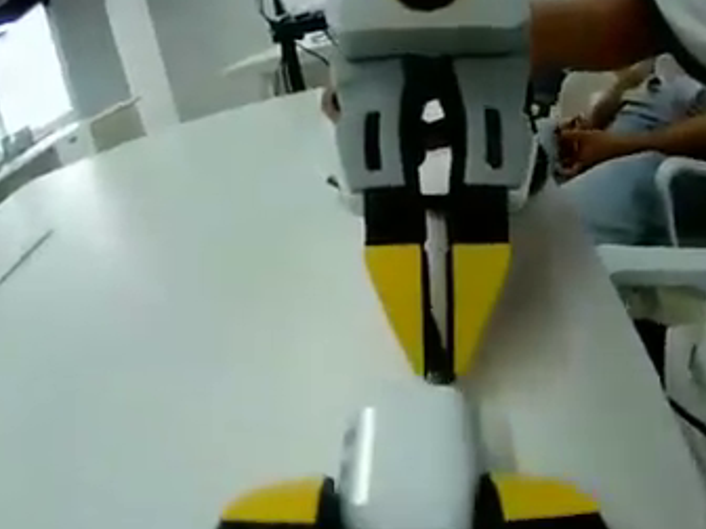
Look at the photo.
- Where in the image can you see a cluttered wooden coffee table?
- I can't spot any cluttered wooden coffee table.
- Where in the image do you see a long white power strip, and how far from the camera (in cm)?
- I can't see the long white power strip here.
